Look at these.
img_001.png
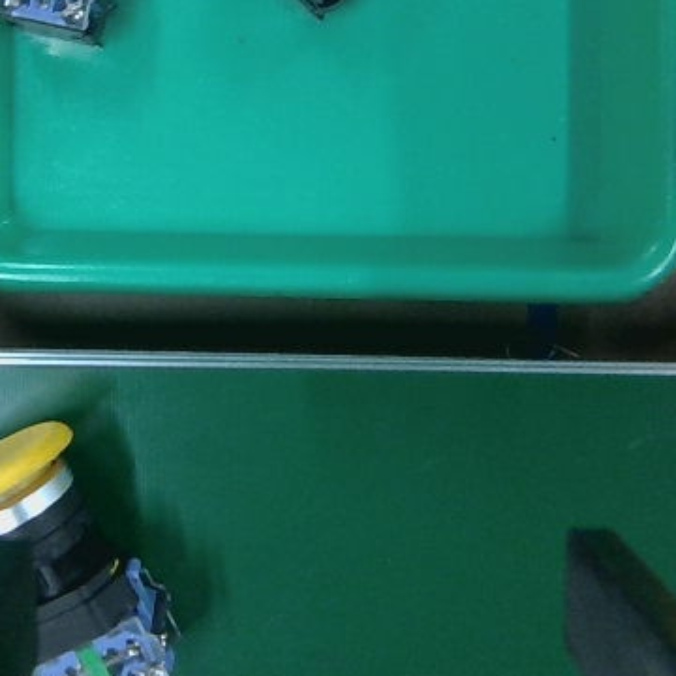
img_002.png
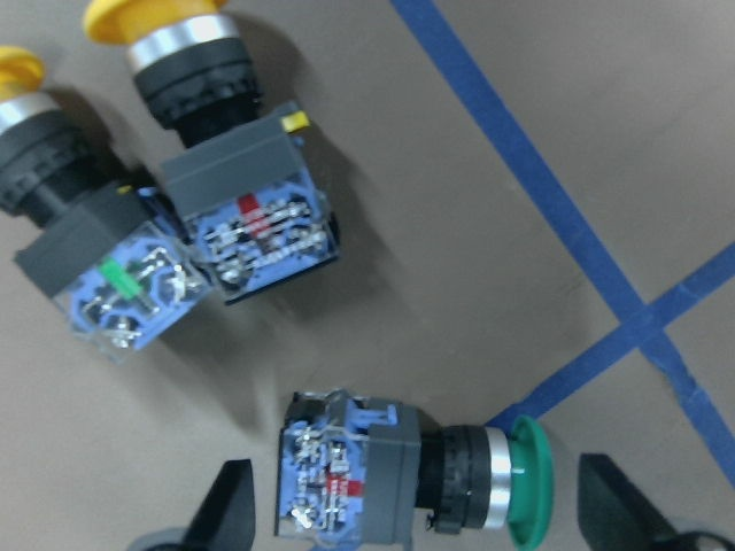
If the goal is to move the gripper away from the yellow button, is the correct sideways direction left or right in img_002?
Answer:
right
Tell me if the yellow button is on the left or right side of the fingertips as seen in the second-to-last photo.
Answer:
left
